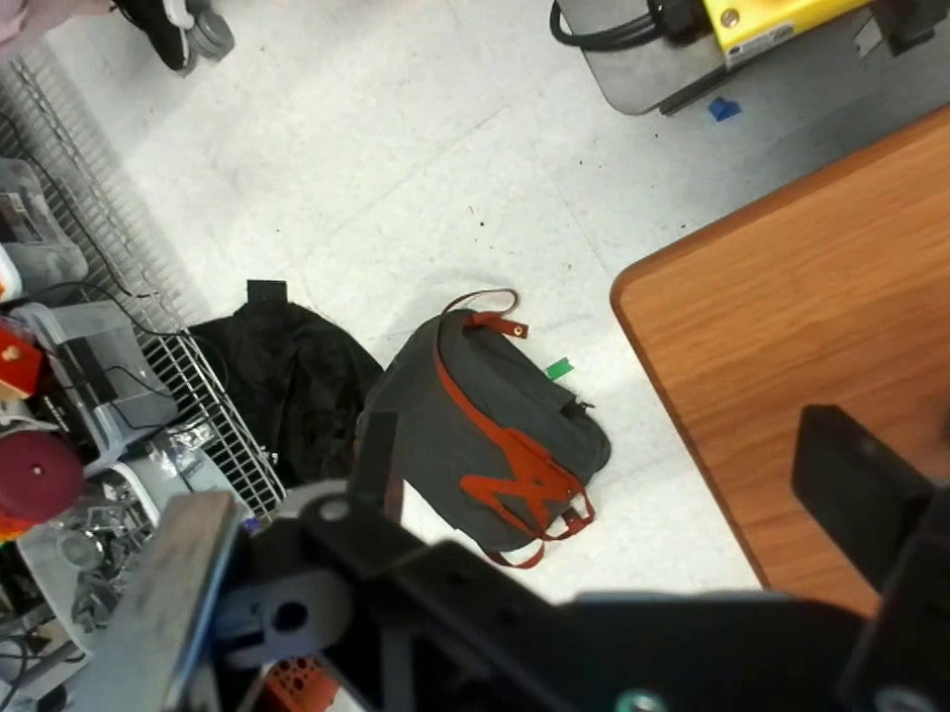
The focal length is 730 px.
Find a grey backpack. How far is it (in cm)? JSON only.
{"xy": [472, 426], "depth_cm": 114.8}
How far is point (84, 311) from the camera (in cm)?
121.1
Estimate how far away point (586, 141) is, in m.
1.09
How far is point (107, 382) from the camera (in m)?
1.18
